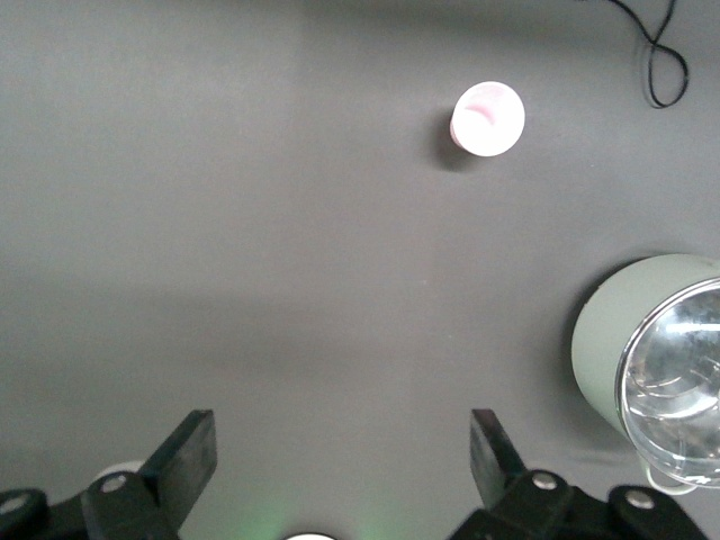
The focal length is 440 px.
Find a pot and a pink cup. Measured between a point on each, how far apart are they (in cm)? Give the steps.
Pot: pixel (629, 339), depth: about 46.5 cm
Pink cup: pixel (487, 119), depth: about 53.3 cm
Difference in the image plane: about 29.2 cm
Depth difference = 53.3 - 46.5 = 6.8 cm
Total distance = sqrt(difference in the image plane^2 + depth difference^2) = sqrt(29.2^2 + 6.8^2) = 30.0 cm
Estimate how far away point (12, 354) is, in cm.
61.7
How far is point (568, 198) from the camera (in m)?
0.560
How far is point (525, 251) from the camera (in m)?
0.574
